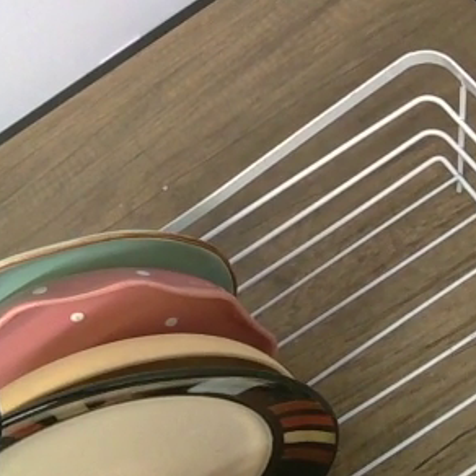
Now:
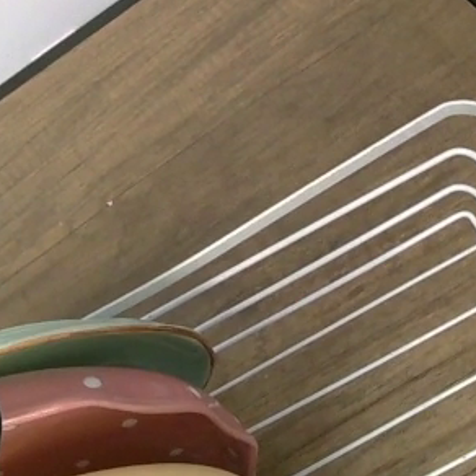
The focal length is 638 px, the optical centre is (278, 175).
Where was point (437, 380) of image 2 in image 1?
[448, 348]
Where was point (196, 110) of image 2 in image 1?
[245, 108]
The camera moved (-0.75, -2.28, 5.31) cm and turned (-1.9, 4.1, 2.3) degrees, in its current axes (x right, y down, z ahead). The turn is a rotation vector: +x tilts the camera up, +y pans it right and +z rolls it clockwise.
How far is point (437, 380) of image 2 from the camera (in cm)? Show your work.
Match in image 1: (448, 348)
Lens distortion: small
With the camera's turn undone = (448, 348) rotated by (1.9, -4.1, -2.3) degrees = (405, 317)
Disparity in y = 317 − 380 = -63 px
Pixels from centre = 317 − 175 = 142 px
Depth = (focal length × move down − pixels from centre × move ahead) / disparity = (638 × (-2.28) − 142 × 5.31) / (-63) = (-1454.64 − 754.02) / (-63) = -2208.66 / (-63) = 35.1 cm
